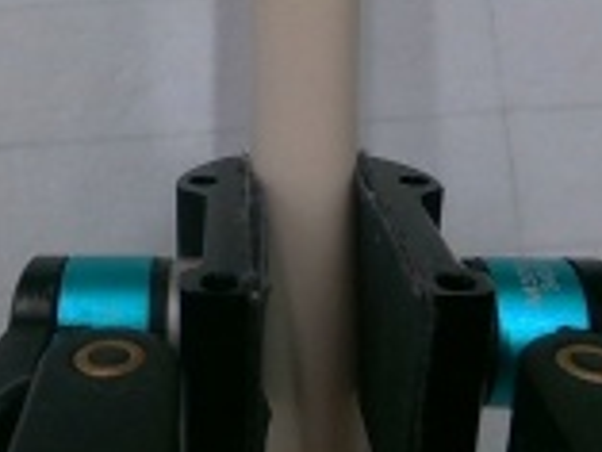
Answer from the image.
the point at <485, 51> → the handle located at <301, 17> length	3.6 cm
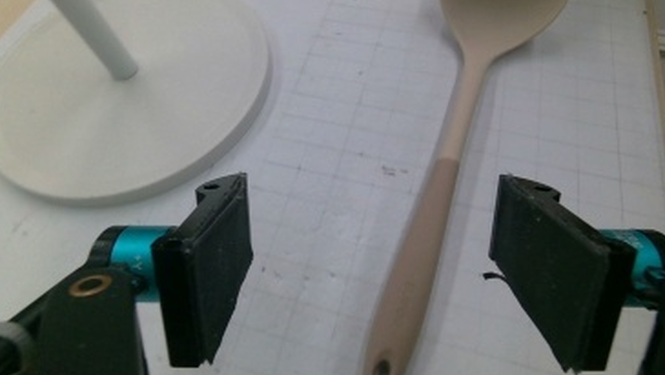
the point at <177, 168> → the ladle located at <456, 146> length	17.1 cm
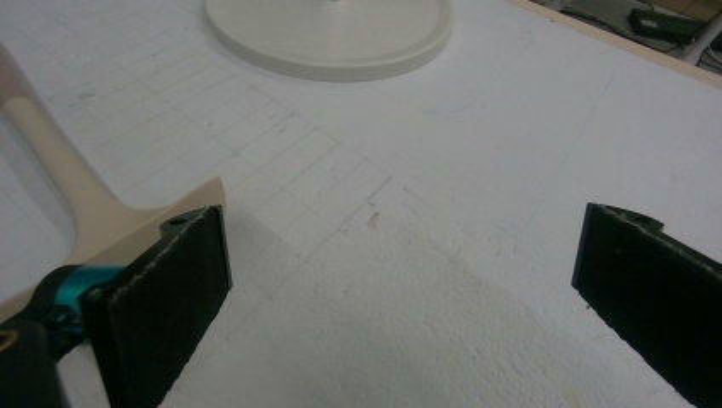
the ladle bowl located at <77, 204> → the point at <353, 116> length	15.7 cm
